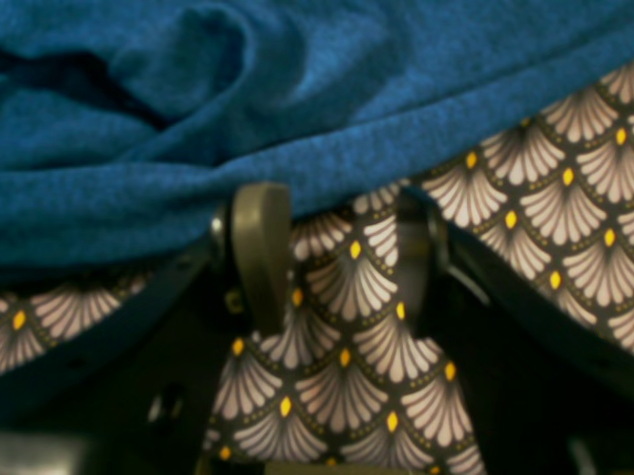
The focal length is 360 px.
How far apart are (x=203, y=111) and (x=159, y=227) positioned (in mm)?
41

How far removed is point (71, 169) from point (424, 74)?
0.127 metres

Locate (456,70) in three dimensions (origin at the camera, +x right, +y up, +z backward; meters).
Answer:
(0.053, 0.064, -0.134)

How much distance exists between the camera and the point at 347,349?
133 mm

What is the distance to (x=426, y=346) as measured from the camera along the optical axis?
0.432 ft

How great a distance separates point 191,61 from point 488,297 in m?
0.117

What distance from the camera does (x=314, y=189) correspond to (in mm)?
128

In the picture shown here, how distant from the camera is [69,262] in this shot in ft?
0.411

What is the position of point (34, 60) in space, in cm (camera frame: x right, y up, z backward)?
(-9.9, 6.3, -13.3)

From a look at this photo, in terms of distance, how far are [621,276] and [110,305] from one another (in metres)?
0.193

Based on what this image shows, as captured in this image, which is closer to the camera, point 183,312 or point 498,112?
point 183,312

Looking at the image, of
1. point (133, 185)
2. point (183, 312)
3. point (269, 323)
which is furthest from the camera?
point (133, 185)

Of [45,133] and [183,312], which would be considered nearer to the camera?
[183,312]

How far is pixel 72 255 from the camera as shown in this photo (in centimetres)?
12.5

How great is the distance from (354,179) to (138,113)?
0.080 meters

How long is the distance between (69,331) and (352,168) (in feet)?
0.382

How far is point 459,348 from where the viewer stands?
0.269 feet

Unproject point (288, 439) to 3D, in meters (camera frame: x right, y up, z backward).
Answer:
(-0.010, -0.073, -0.131)

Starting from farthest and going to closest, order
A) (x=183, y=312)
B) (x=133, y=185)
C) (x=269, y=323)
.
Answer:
(x=133, y=185) → (x=269, y=323) → (x=183, y=312)

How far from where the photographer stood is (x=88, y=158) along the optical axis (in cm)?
13.4

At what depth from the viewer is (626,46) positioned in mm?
132

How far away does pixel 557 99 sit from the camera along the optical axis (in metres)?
0.131

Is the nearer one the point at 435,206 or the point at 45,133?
the point at 435,206
